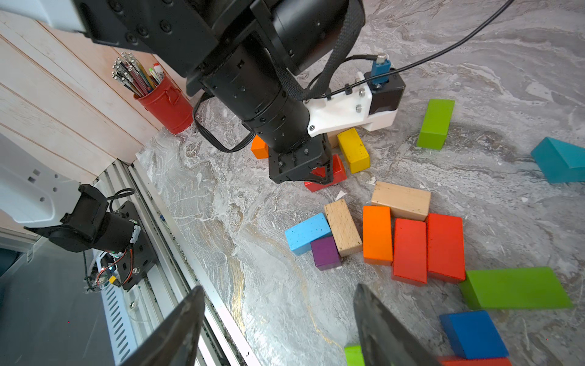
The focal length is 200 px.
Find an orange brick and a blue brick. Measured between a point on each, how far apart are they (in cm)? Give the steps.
Orange brick: pixel (376, 234), depth ≈ 23.6 cm
Blue brick: pixel (474, 332), depth ≈ 17.3 cm
Gap in the image plane ≈ 8.2 cm
Depth gap = 23.6 - 17.3 = 6.3 cm
Straight-line distance = sqrt(gap in the image plane^2 + depth gap^2) = sqrt(8.2^2 + 6.3^2) = 10.3 cm
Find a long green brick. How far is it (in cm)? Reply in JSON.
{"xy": [515, 288], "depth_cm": 17.8}
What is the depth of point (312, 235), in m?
0.264
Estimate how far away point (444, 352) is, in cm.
19.4
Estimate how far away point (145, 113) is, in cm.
61.1
